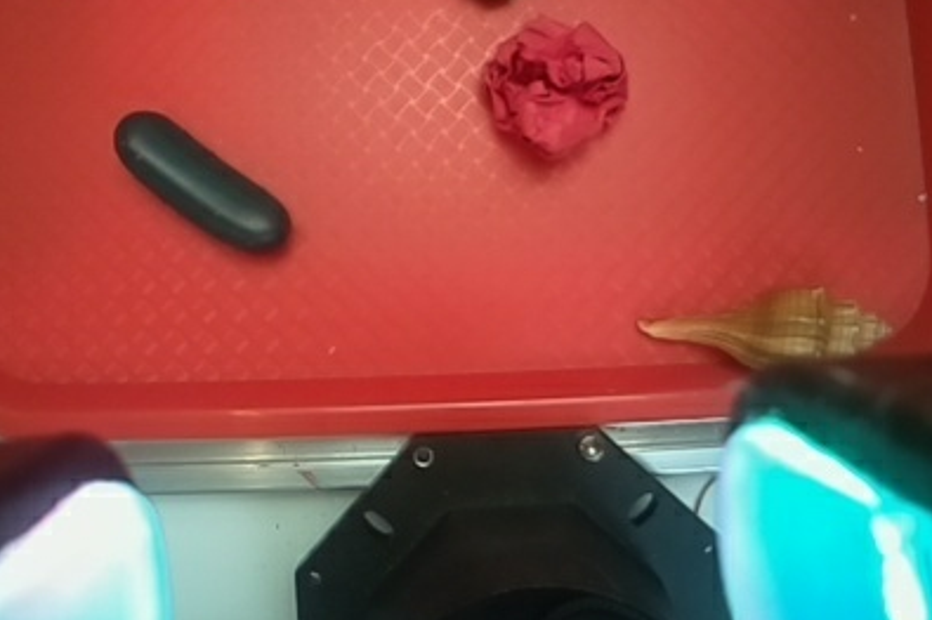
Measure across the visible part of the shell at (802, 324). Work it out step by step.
Actual size: about 6.8 cm
Edge pixels: (679, 343), (875, 314)
Apparent size = sqrt((875 - 679)^2 + (343 - 314)^2) = 198 px
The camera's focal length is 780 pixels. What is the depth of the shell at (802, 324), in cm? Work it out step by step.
Depth = focal length * actual size / apparent size = 780 * 6.8 / 198 = 26.8 cm
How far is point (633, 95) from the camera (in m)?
0.30
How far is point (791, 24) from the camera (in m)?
0.30
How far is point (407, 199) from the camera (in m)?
0.29
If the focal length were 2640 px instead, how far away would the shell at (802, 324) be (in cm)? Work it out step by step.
Depth = focal length * actual size / apparent size = 2640 * 6.8 / 198 = 90.7 cm
